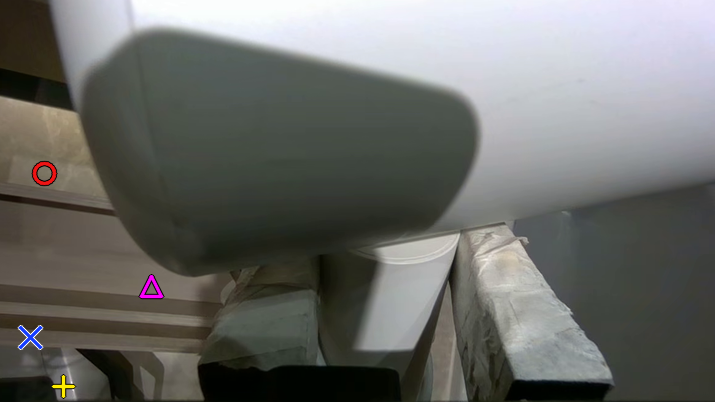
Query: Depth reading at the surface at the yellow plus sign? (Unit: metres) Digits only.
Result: 0.695
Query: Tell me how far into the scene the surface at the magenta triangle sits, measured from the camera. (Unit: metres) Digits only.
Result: 0.731
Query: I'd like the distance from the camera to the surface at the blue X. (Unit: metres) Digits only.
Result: 0.571
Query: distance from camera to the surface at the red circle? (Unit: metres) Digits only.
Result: 0.870
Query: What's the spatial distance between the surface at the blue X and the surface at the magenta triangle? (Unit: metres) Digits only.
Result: 0.193
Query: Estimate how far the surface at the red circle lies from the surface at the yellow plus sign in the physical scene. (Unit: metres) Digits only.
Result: 0.471
